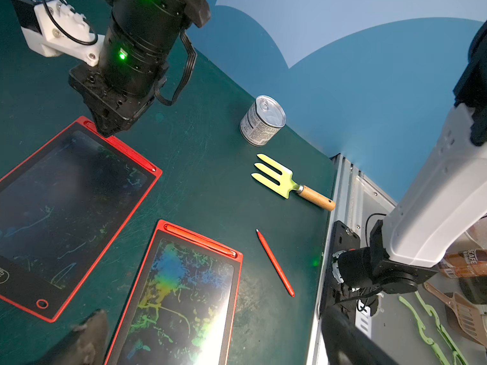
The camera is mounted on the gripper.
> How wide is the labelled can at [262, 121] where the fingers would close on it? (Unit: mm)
Maybe 93 millimetres.
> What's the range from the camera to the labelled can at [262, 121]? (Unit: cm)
Approximately 40.5 centimetres.
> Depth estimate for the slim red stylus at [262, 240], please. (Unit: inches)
It's 14.4 inches away.
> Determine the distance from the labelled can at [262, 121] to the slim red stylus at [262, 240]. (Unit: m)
0.204 metres
